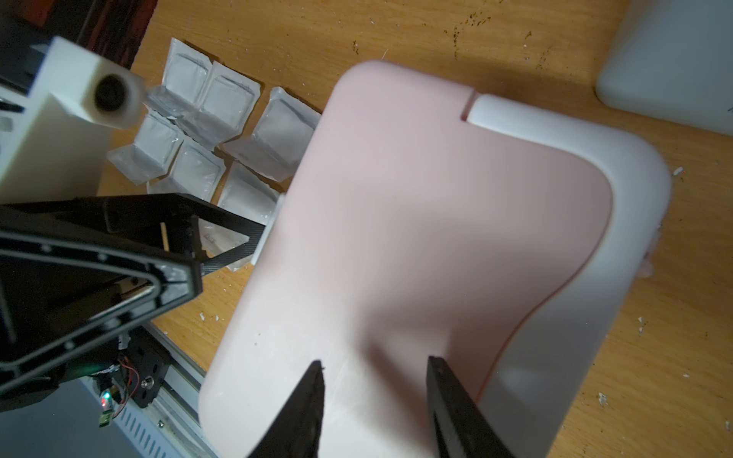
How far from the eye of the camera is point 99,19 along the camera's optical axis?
1.461ft

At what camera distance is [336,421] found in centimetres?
10.9

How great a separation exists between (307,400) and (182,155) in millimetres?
418

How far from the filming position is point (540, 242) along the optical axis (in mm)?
95

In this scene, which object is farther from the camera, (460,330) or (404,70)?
(404,70)

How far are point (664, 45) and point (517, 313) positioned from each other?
0.678 feet

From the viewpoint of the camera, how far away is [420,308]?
10.4 centimetres

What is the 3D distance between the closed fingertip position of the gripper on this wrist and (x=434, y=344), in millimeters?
26

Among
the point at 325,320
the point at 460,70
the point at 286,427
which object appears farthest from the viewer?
the point at 460,70

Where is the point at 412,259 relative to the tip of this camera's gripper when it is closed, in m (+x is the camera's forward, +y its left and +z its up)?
(0.013, -0.017, 0.038)

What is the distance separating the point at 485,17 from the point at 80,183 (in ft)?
1.18

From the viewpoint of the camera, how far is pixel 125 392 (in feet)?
1.09

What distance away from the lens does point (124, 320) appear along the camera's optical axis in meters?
0.10

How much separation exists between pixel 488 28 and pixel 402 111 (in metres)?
0.23

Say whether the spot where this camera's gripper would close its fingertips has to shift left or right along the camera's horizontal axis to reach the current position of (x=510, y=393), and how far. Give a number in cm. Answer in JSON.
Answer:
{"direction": "right", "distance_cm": 4.9}

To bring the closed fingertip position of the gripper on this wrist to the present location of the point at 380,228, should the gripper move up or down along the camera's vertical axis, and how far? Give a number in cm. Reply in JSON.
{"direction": "up", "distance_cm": 5.0}

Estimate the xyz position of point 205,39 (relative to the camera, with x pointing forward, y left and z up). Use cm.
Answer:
(39.3, 25.4, 26.9)

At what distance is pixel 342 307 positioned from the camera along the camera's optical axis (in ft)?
0.38

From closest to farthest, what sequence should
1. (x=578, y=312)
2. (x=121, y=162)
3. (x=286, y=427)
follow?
1. (x=286, y=427)
2. (x=578, y=312)
3. (x=121, y=162)

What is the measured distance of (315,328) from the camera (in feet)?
0.38

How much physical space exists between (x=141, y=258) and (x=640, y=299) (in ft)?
1.07

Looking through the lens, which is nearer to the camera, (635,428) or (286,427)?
(286,427)

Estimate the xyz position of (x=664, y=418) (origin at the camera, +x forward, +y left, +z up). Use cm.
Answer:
(19.4, -22.4, -13.6)

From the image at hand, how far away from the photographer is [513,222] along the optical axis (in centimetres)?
9.8

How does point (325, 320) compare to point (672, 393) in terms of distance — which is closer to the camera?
point (325, 320)

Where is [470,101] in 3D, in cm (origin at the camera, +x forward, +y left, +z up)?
(11.0, -4.3, 5.0)
